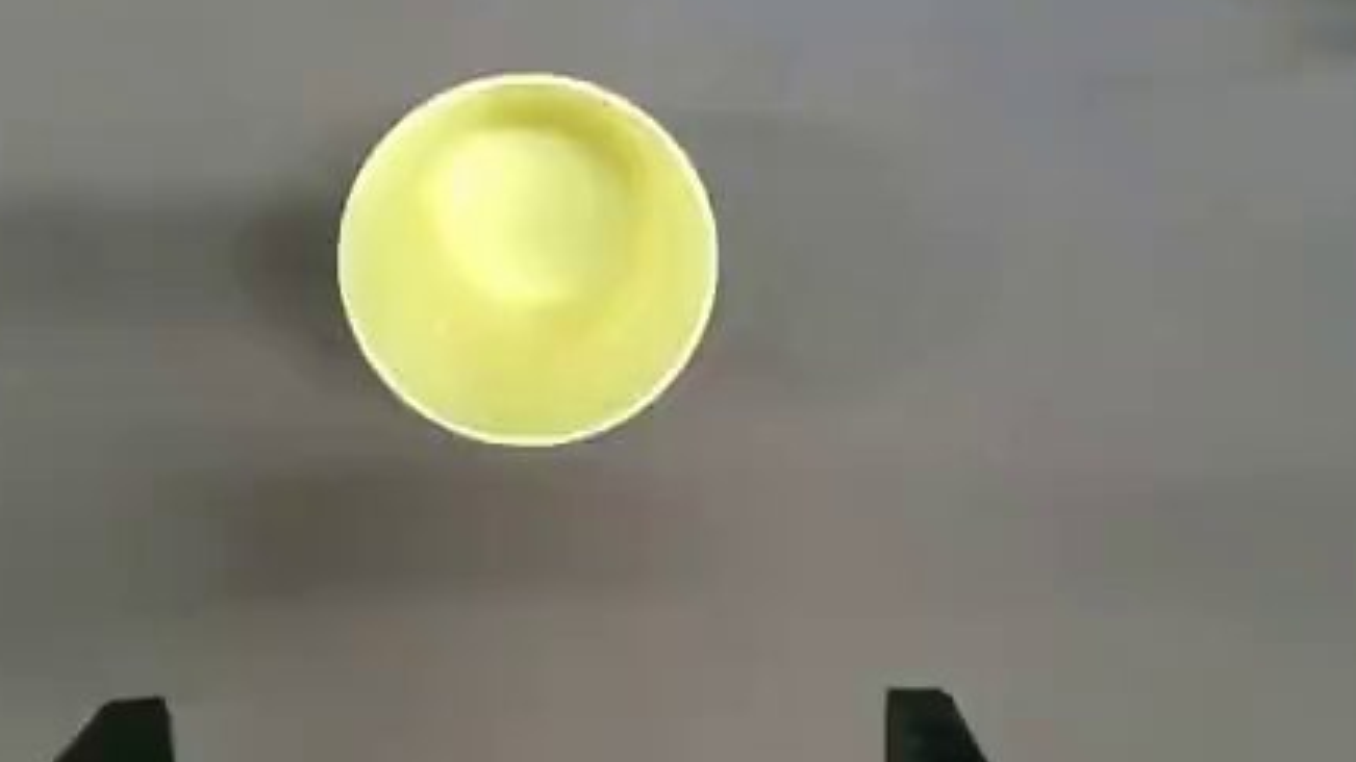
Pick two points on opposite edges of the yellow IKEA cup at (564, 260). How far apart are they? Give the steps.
Real span ≈ 7.6 cm
Edge pixels: (339, 260), (717, 260)
Span in pixels = 717 - 339 = 378 px
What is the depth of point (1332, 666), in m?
0.354
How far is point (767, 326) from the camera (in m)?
0.330
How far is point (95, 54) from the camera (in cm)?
31.0
